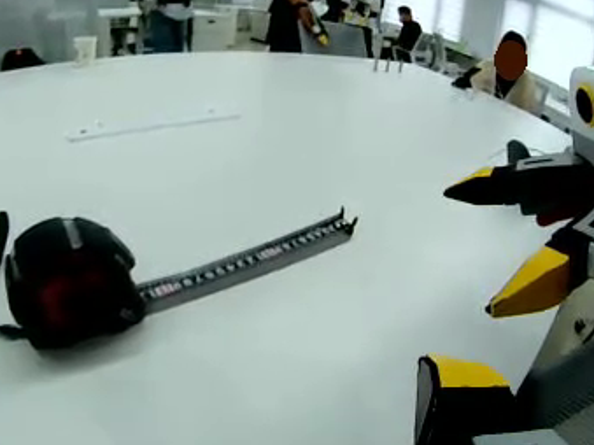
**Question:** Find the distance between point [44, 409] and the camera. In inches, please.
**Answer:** It's about 6.9 in away.

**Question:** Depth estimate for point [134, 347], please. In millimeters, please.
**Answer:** The depth is 236 mm.

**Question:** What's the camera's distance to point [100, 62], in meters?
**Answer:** Maybe 0.917 m.

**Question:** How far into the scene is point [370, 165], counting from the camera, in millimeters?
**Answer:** Looks like 580 mm.

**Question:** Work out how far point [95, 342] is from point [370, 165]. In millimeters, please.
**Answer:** I'd say 471 mm.

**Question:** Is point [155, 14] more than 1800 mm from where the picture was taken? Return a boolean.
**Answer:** true

